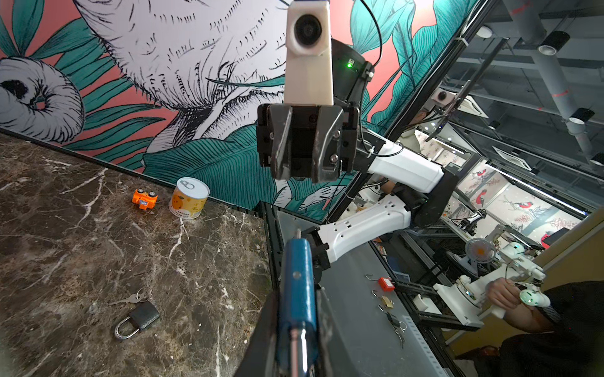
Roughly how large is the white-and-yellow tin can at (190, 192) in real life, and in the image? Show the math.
Real size ≈ 9.4 cm
Edge pixels: (181, 217), (196, 179)
Apparent size = √((196 − 181)² + (217 − 179)²) = 41 px
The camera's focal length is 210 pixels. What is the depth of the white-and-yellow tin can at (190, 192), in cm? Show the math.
Distance from the camera = focal length × real size / apparent size = 210 × 9.4 / 41 = 48.1 cm
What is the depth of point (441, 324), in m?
0.733
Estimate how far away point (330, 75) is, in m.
0.195
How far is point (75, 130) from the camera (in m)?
0.520
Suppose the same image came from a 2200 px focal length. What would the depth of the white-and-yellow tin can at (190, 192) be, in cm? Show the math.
Distance from the camera = focal length × real size / apparent size = 2200 × 9.4 / 41 = 504.4 cm
